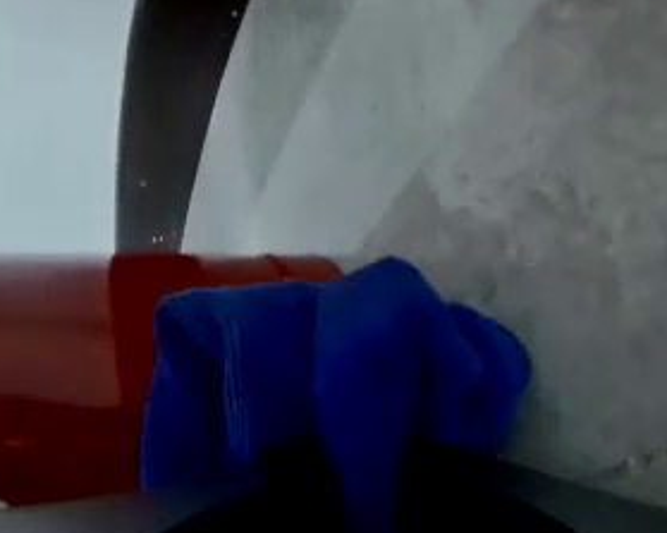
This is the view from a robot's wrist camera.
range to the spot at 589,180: 0.072 meters
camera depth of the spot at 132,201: 0.428 meters
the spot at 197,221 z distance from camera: 0.417 meters
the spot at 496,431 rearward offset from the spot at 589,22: 0.027 meters
